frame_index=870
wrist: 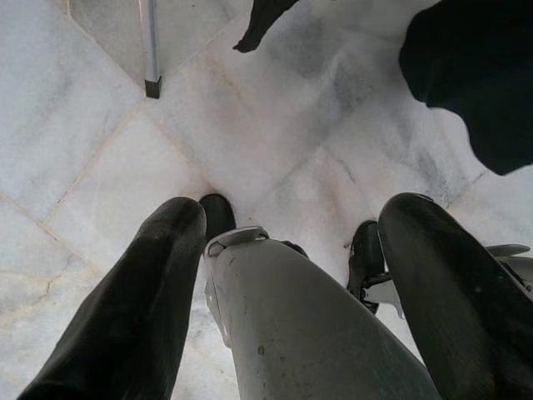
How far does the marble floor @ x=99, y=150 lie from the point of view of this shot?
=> 58.7cm
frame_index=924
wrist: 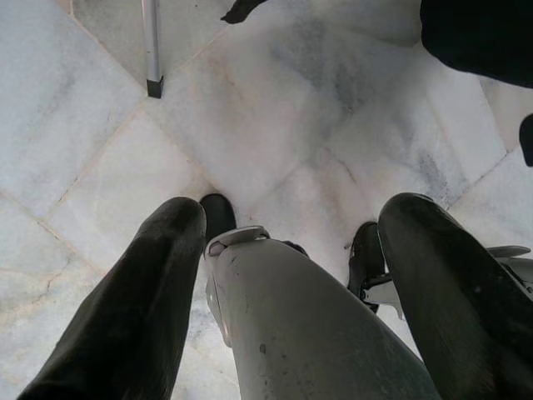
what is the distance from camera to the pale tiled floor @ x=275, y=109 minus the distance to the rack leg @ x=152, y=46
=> 12.6cm
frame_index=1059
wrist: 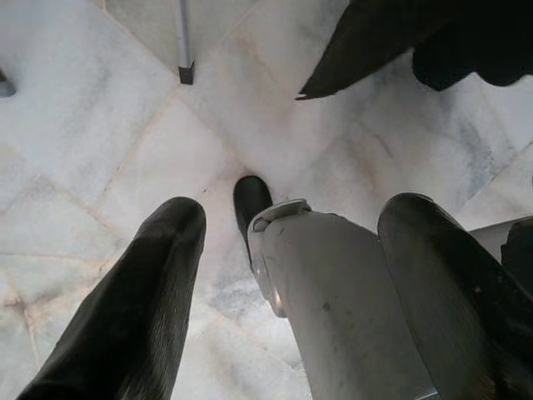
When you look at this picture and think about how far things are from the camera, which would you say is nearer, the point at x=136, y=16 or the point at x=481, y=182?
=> the point at x=136, y=16
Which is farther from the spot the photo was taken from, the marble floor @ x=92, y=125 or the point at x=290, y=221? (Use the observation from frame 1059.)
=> the marble floor @ x=92, y=125
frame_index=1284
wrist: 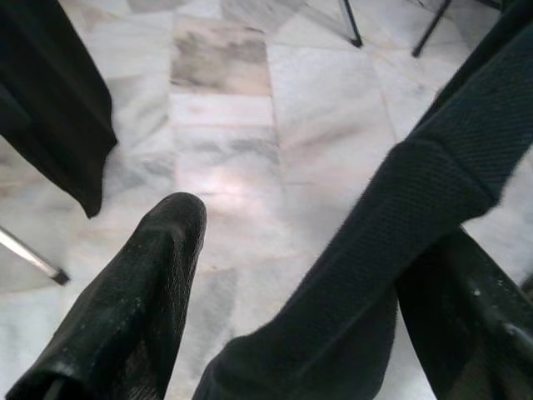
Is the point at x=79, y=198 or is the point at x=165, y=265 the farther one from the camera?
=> the point at x=79, y=198
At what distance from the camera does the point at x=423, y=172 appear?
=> 6.5cm
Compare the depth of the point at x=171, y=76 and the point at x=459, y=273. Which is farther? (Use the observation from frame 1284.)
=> the point at x=171, y=76
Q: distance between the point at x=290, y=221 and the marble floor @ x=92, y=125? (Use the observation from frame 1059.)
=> 47.4cm
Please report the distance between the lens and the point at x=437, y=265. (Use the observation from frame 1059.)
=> 7.2cm
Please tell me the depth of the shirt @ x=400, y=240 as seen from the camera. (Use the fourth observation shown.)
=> 6.7cm
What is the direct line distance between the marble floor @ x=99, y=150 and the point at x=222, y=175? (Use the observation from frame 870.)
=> 21.5cm
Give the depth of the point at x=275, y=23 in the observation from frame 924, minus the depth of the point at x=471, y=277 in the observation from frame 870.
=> 55.3cm
